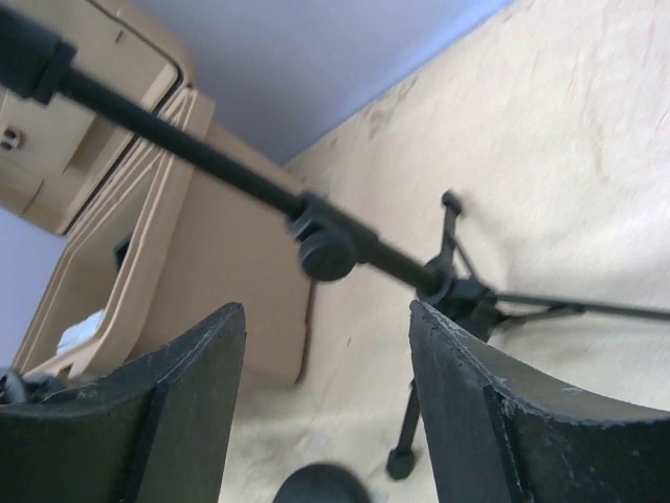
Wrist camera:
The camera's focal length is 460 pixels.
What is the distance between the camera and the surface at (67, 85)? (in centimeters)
13 centimeters
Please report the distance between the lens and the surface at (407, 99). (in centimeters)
45 centimeters
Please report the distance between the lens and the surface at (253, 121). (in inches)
23 inches
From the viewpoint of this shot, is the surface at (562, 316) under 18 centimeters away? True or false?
False
